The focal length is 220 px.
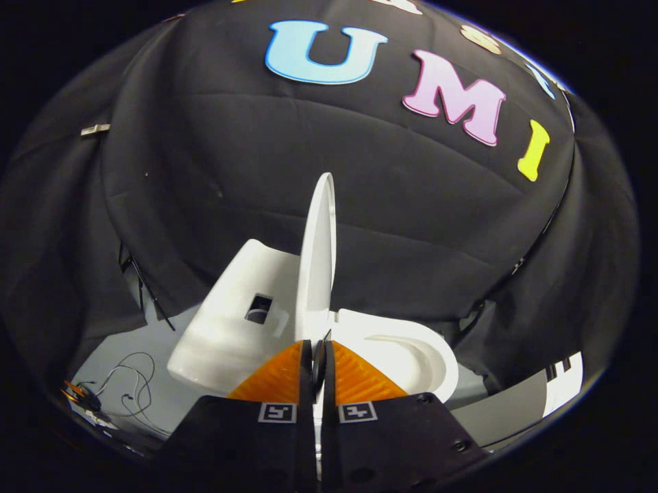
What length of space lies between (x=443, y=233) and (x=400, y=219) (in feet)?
0.598

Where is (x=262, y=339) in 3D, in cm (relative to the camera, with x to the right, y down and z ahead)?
(-10.8, 17.4, 31.9)

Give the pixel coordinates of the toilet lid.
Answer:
(319,246)

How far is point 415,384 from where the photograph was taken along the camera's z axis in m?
0.539

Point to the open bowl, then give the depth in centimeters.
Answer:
(408,353), 63.7 centimeters

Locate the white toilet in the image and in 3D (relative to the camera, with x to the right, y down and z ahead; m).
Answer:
(258, 328), at (-0.118, 0.159, 0.336)

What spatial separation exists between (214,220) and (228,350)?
64.6 centimetres

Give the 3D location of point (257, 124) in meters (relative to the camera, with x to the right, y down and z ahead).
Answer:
(-0.210, -0.423, 0.542)

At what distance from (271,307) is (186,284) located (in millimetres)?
989

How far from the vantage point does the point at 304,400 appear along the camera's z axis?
7.1 centimetres

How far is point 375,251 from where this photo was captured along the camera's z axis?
778 millimetres

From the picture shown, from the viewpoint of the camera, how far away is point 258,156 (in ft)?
1.976

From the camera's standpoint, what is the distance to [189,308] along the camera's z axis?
117.2 centimetres

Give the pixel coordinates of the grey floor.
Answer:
(106,356)

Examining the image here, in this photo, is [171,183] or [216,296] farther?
[171,183]

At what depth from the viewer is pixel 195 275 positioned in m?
1.051

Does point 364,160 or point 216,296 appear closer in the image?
point 216,296

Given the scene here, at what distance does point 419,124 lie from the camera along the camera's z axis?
521 millimetres

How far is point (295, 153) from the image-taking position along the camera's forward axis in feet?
1.962

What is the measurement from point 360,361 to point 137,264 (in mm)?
1522
